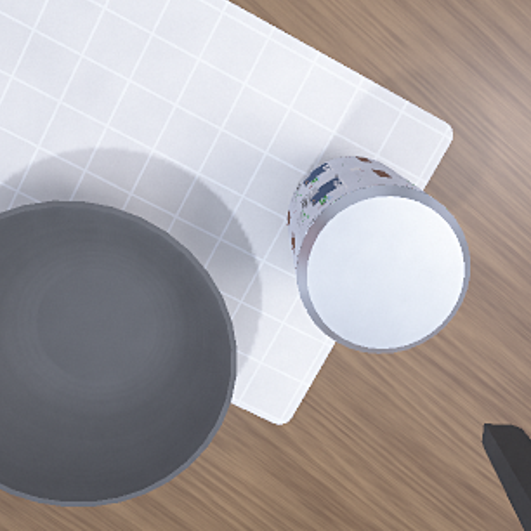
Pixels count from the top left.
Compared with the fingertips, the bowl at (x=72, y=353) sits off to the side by 11 cm to the left.
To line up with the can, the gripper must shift right.
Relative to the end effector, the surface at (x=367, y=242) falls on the right.
